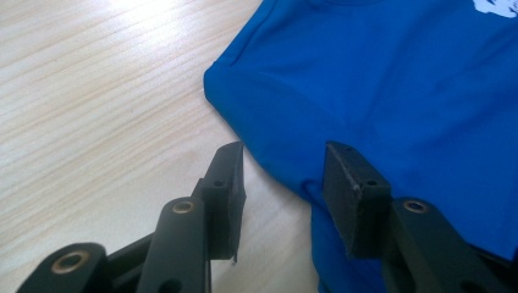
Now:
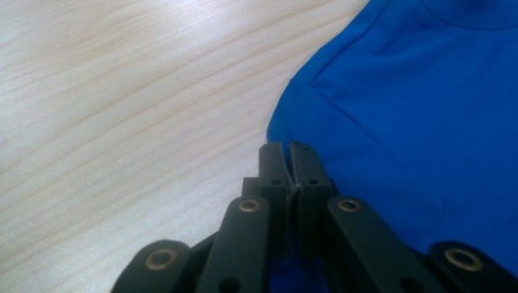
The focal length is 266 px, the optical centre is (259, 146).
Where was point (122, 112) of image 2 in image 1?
[26, 67]
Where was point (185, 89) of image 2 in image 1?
[83, 48]
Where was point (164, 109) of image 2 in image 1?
[64, 63]
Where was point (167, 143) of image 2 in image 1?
[65, 87]
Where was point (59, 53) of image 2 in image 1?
out of view
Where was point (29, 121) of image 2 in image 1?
out of view
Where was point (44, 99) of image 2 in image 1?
out of view
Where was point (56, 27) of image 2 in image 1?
out of view
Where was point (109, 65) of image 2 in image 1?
[15, 32]
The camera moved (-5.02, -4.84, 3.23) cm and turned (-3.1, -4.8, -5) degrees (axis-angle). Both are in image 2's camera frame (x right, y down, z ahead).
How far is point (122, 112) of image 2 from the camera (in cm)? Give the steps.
Match in image 1: (26, 67)
Lens distortion: small
Corrected for the turn = (26, 67) rotated by (3.1, 4.8, 5) degrees = (67, 39)
Parallax in y = 39 - 112 = -73 px
Pixels from centre = 39 - 146 = -107 px
Depth = (focal length × move down - pixels from centre × move ahead) / parallax = (266 × (-4.84) - (-107) × 3.23) / (-73) = (-1287.44 - (-345.61)) / (-73) = -941.83 / (-73) = 12.9 cm
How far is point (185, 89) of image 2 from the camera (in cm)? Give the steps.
Match in image 1: (83, 48)
Lens distortion: small
Corrected for the turn = (83, 48) rotated by (3.1, 4.8, 5) degrees = (119, 23)
Parallax in x = 119 - 185 = -66 px
Pixels from centre = 119 - 259 = -140 px
Depth = (focal length × move right - pixels from centre × move ahead) / parallax = (266 × (-5.02) - (-140) × 3.23) / (-66) = (-1335.32 - (-452.2)) / (-66) = -883.12 / (-66) = 13.4 cm
